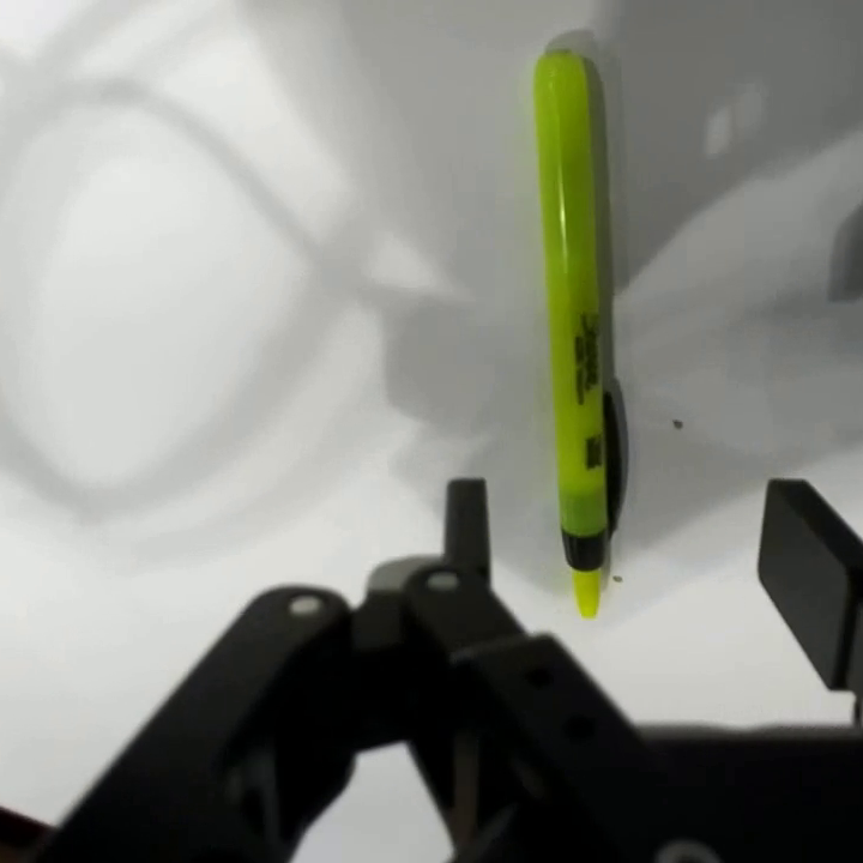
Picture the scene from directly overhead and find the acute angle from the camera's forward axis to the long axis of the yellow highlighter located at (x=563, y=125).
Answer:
Approx. 7 deg.
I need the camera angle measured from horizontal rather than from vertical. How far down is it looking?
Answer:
Approx. 58 deg.
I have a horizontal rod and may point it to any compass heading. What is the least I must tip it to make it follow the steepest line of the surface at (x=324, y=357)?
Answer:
Approx. 0 deg.
